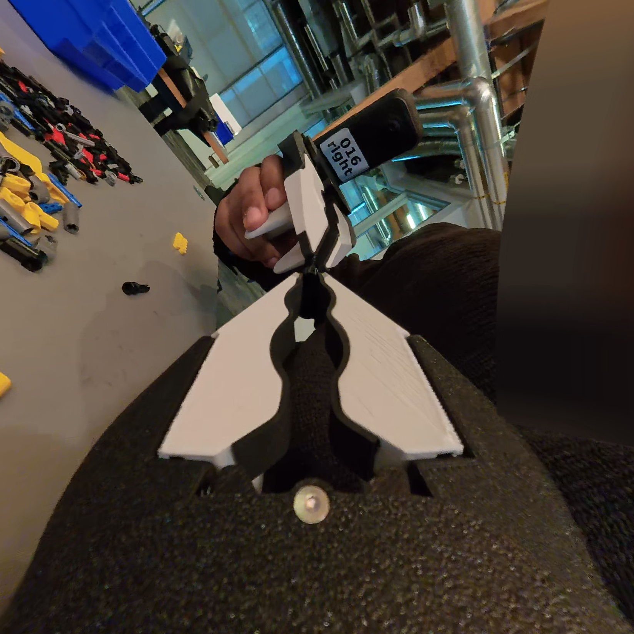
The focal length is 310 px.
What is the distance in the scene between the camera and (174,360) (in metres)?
0.200

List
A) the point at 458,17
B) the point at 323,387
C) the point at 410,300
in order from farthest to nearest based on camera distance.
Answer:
the point at 458,17 → the point at 410,300 → the point at 323,387

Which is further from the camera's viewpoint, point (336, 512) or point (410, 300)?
point (410, 300)

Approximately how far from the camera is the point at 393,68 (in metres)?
3.583

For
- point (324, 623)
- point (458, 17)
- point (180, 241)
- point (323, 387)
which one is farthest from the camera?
point (458, 17)

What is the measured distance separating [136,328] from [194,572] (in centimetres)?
16.9

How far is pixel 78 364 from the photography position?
0.444 ft

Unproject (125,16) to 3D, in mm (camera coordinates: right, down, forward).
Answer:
(-301, -474, 471)

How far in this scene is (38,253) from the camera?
0.462 feet

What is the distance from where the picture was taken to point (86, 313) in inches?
6.18

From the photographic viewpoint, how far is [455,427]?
70mm

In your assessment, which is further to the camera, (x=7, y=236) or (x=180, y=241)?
(x=180, y=241)

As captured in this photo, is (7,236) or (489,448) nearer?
(489,448)

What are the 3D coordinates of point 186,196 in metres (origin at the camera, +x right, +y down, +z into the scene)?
(-0.216, -0.200, 0.505)

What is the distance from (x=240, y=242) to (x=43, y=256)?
14.6cm

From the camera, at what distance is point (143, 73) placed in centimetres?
50.2

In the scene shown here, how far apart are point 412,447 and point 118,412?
0.132 meters

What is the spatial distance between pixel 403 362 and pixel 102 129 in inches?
16.80

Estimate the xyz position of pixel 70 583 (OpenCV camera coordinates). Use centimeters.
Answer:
(-3.6, 3.9, 4.7)

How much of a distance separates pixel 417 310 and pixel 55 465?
0.256 metres

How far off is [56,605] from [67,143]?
1.002 ft

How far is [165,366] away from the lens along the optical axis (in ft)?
0.622

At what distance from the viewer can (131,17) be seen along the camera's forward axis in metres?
0.472
